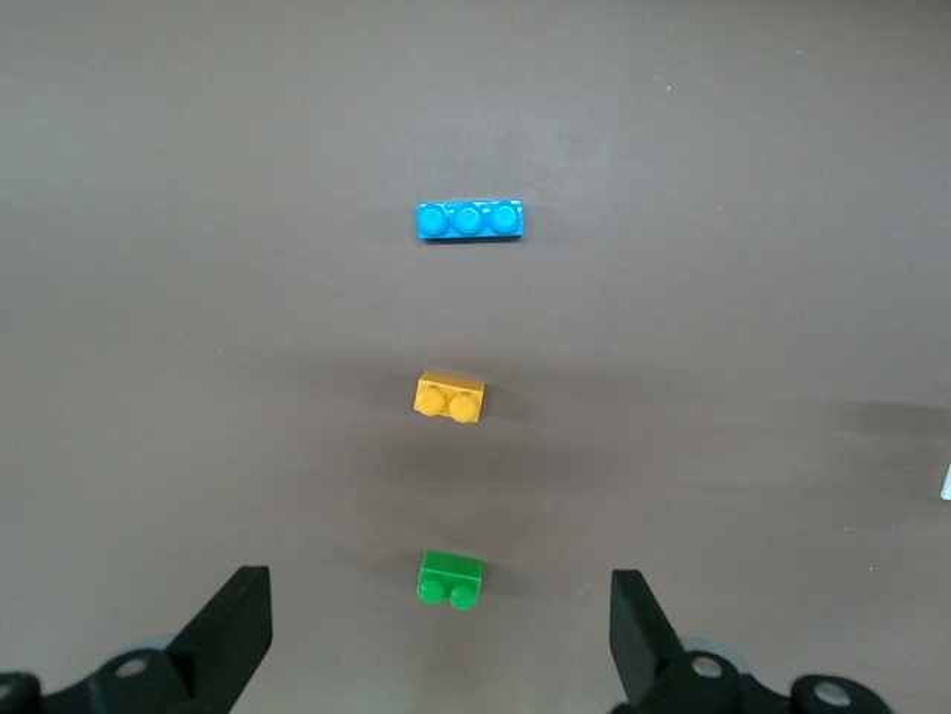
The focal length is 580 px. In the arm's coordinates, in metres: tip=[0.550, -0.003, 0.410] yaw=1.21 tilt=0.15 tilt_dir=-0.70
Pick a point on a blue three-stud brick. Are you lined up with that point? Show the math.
Blue three-stud brick: at (450, 219)
Spot straight below the gripper: (489, 332)
Offset right in the picture: about -0.029 m
Offset up in the picture: about 0.109 m
Picture right, in the arm's axes = (cos(yaw), sin(yaw)) = (cos(1.21), sin(1.21)) = (0.353, 0.936)
Picture up, in the arm's axes = (-sin(yaw), cos(yaw)) = (-0.936, 0.353)
Move = offset right * picture right + offset up * picture up = -0.029 * (0.353, 0.936) + 0.109 * (-0.936, 0.353) = (-0.112, 0.011) m
New position = tip + move = (0.550, -0.003) + (-0.112, 0.011) = (0.438, 0.008) m
Length of the move = sqrt((-0.112)^2 + 0.011^2) = 0.113 m
Lined up (within 0.02 m)? 0.113 >= 0.02, so no
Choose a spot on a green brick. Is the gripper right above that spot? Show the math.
Green brick: at (450, 576)
Spot straight below the gripper: (489, 332)
Offset right in the picture: about -0.042 m
Offset up in the picture: about -0.242 m
Picture right, in the arm's axes = (cos(yaw), sin(yaw)) = (cos(1.21), sin(1.21)) = (0.353, 0.936)
Picture up, in the arm's axes = (-sin(yaw), cos(yaw)) = (-0.936, 0.353)
Move = offset right * picture right + offset up * picture up = -0.042 * (0.353, 0.936) + (-0.242) * (-0.936, 0.353) = (0.212, -0.125) m
New position = tip + move = (0.550, -0.003) + (0.212, -0.125) = (0.762, -0.128) m
Length of the move = sqrt(0.212^2 + (-0.125)^2) = 0.246 m
Lined up (within 0.02 m)? 0.246 >= 0.02, so no
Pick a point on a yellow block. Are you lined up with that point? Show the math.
Yellow block: at (443, 394)
Spot straight below the gripper: (489, 332)
Offset right in the picture: about -0.043 m
Offset up in the picture: about -0.051 m
Picture right, in the arm's axes = (cos(yaw), sin(yaw)) = (cos(1.21), sin(1.21)) = (0.353, 0.936)
Picture up, in the arm's axes = (-sin(yaw), cos(yaw)) = (-0.936, 0.353)
Move = offset right * picture right + offset up * picture up = -0.043 * (0.353, 0.936) + (-0.051) * (-0.936, 0.353) = (0.033, -0.058) m
New position = tip + move = (0.550, -0.003) + (0.033, -0.058) = (0.583, -0.061) m
Length of the move = sqrt(0.033^2 + (-0.058)^2) = 0.067 m
Lined up (within 0.02 m)? 0.067 >= 0.02, so no
